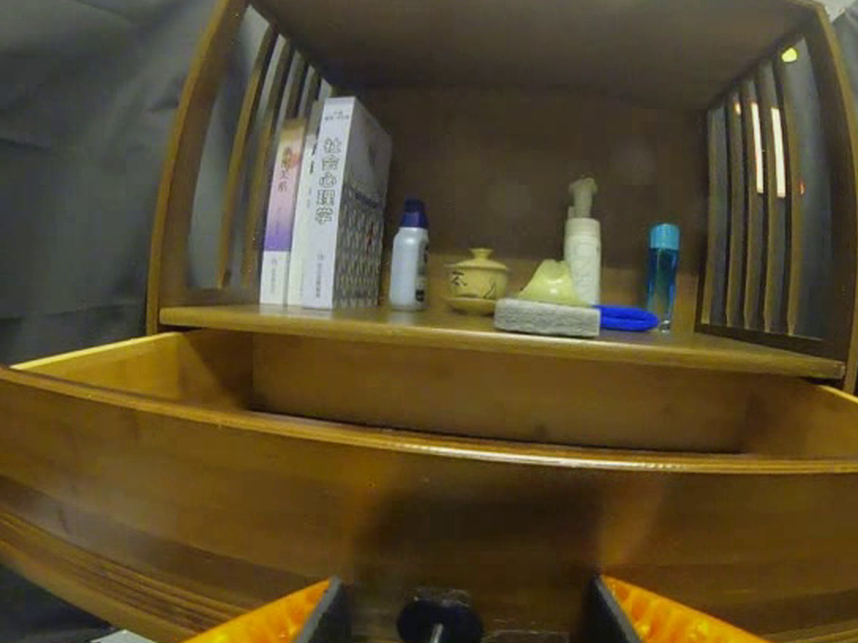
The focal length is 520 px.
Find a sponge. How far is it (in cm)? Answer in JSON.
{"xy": [550, 319], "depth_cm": 33.5}
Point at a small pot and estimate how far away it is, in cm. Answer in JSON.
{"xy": [479, 275], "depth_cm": 54.9}
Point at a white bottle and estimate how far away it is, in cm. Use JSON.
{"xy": [410, 240], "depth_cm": 53.8}
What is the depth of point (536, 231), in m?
0.655
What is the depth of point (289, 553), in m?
0.146
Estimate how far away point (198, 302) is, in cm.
40.7
